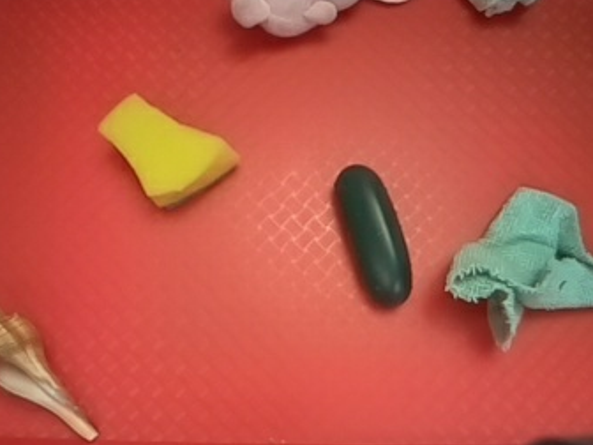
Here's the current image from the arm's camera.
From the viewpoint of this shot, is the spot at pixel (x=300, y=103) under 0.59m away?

yes

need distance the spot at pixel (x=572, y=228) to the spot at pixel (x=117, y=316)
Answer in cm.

23.3cm

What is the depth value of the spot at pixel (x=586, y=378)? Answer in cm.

28.6cm

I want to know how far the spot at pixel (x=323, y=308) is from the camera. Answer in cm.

29.2cm

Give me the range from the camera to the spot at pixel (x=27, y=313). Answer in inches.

11.4in

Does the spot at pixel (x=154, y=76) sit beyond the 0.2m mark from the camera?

yes

